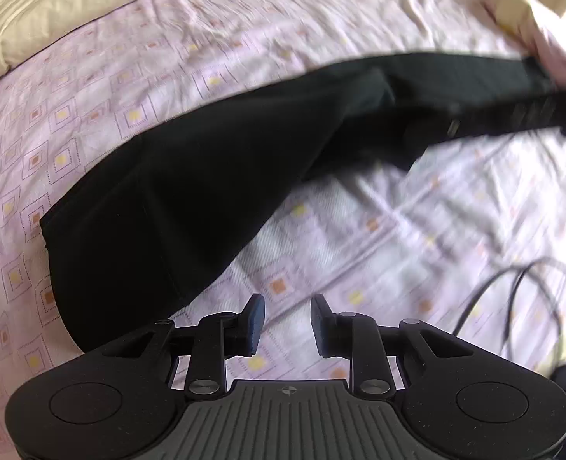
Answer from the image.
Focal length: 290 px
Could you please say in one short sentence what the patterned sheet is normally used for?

It is normally used to cover a mattress.

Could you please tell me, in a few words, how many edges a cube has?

Twelve edges.

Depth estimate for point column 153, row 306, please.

17.2 centimeters

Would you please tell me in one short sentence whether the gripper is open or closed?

The gripper is open.

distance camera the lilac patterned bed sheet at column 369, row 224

22.5 centimeters

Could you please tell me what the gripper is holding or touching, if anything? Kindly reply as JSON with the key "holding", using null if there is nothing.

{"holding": null}

